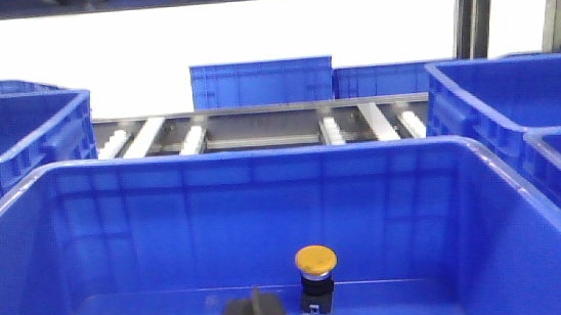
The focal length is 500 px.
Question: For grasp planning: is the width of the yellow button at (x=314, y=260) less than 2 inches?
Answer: yes

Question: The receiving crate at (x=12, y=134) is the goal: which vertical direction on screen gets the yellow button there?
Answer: up

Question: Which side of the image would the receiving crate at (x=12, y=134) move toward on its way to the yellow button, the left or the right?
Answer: right

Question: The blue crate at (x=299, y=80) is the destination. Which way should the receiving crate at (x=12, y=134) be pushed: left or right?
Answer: right

